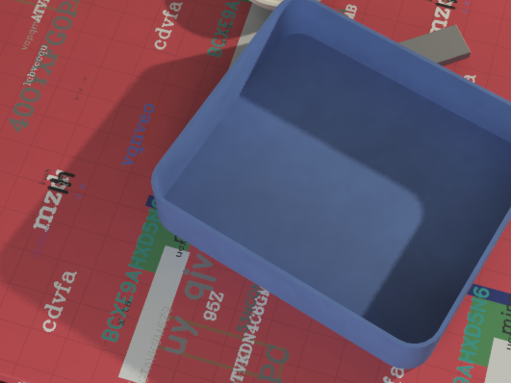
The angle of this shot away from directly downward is 24°.
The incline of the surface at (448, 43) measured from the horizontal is 0°.
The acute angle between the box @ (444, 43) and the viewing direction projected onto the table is 71°.
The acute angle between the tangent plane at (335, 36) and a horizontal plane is 90°.
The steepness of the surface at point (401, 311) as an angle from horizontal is 0°.
